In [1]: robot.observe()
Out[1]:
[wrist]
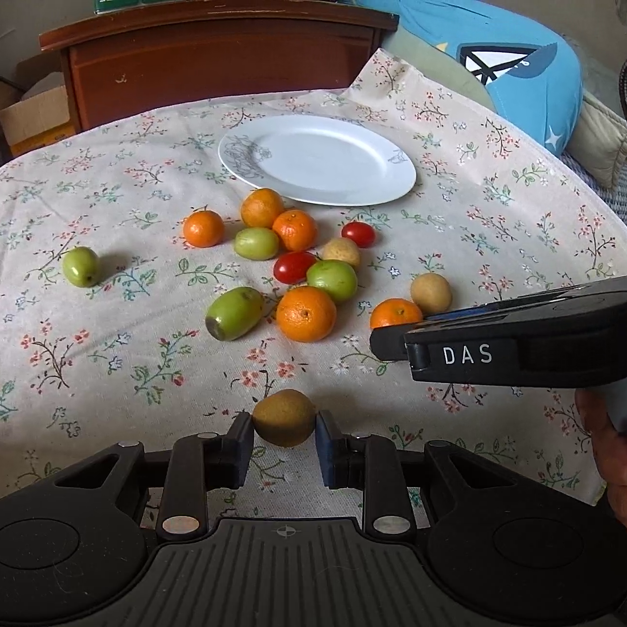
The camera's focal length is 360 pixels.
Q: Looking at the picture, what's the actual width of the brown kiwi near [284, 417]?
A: Approx. 26 millimetres.
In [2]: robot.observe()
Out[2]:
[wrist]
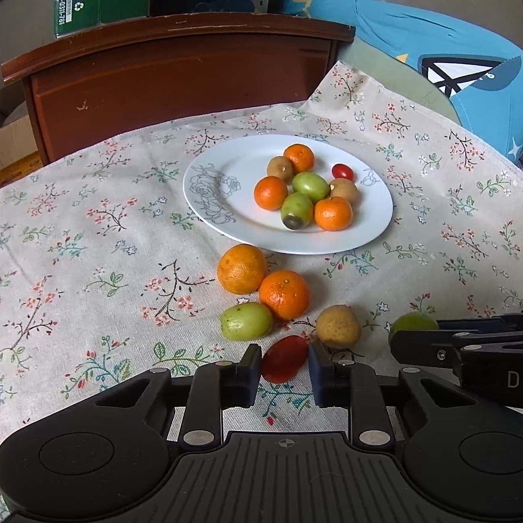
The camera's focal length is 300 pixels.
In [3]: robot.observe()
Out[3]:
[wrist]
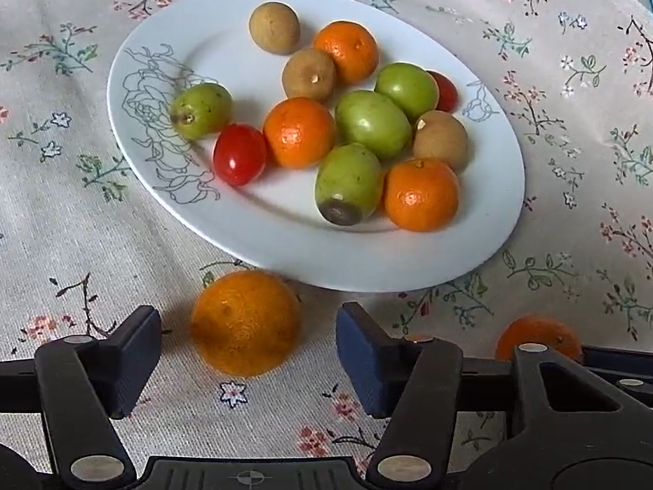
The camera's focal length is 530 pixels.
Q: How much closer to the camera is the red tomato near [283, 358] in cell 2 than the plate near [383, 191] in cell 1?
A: 155 millimetres.
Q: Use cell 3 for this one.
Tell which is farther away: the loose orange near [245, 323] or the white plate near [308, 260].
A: The white plate.
